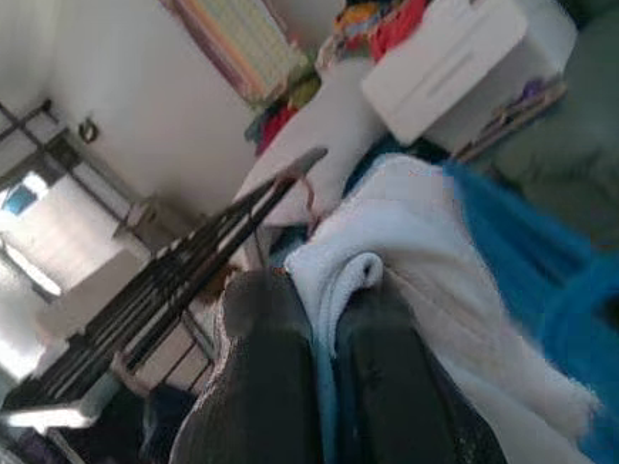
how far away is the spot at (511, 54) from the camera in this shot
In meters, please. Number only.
1.152
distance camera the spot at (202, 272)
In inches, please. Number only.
31.4
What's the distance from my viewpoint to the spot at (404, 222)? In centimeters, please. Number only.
10.6
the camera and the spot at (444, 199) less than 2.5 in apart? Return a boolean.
false
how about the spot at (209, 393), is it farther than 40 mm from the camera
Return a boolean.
true
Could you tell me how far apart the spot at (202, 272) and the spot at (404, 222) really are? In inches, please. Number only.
28.2
